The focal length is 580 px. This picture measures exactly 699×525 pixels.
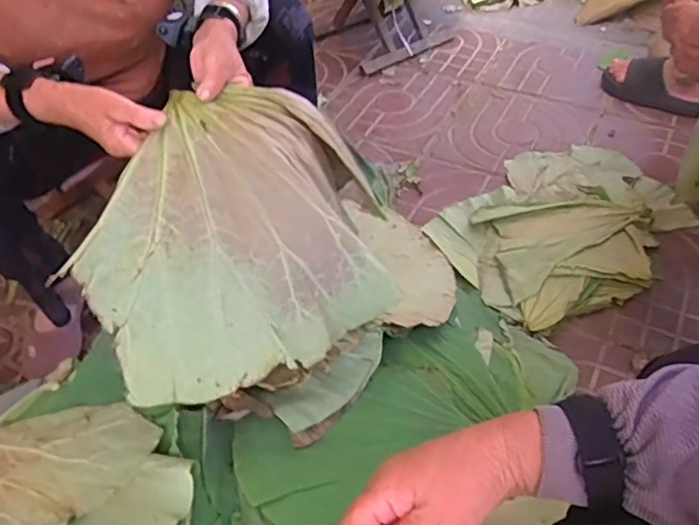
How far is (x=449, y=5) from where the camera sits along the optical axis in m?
1.699

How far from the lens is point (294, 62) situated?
36.06 inches

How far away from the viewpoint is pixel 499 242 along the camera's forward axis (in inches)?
40.53

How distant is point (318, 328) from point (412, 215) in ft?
1.808

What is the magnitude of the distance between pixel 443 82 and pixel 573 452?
3.975 ft

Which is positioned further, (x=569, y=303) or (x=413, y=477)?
(x=569, y=303)

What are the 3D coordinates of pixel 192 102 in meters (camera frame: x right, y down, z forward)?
(-0.182, -0.188, 0.688)

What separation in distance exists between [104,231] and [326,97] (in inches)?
35.51

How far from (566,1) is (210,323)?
4.967 feet

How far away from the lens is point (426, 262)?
3.247 ft

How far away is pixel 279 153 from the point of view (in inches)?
26.39

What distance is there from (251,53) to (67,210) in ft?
1.835

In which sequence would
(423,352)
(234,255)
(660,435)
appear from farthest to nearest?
(423,352) > (234,255) > (660,435)

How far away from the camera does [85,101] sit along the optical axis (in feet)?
2.133

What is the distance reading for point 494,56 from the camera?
4.835ft

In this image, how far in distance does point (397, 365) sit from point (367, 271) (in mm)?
176

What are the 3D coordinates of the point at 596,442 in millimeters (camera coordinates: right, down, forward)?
(145, 105, 336)

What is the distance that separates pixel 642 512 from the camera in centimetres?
33.4

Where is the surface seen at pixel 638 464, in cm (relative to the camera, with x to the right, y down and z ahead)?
(16.4, 11.5, 32.5)

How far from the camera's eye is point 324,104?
138.5 centimetres

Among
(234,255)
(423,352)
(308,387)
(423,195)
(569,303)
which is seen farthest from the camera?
(423,195)

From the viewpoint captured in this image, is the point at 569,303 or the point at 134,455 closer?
the point at 134,455

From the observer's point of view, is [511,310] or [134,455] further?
[511,310]
